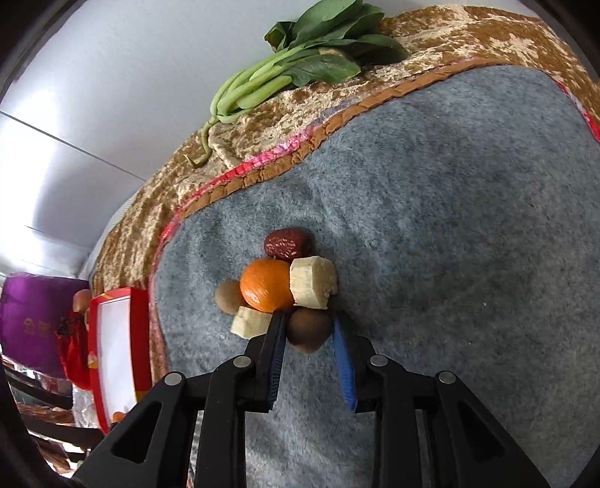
Distance of the spot at (x=408, y=228) relative to the spot at (x=414, y=307)? [m]
Answer: 0.04
Relative to the camera, is the spot at (x=362, y=303) farther off than the spot at (x=186, y=396)? (yes/no)
Answer: Yes
what depth is the spot at (x=408, y=228) at
[m]
Answer: 0.10
distance camera the spot at (x=283, y=237)
[m]
Answer: 0.13
Measured from the camera, is the spot at (x=414, y=307) farther than the spot at (x=202, y=367)? (yes/no)
Answer: No
How far does the spot at (x=345, y=425) lie from the point of view of this shot? [m]
Answer: 0.10
